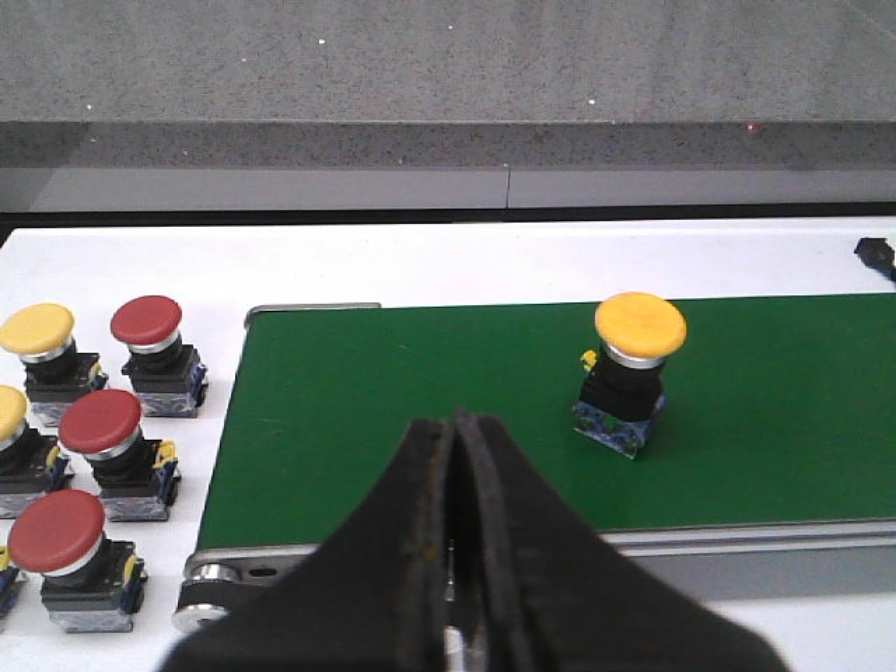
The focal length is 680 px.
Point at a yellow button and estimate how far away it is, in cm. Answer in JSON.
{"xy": [641, 325], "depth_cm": 29.6}
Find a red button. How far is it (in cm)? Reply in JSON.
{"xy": [58, 531], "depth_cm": 29.8}
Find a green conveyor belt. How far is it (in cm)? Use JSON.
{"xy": [776, 433], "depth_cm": 34.4}
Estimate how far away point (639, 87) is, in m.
0.571
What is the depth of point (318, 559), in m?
0.071
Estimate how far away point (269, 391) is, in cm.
36.1
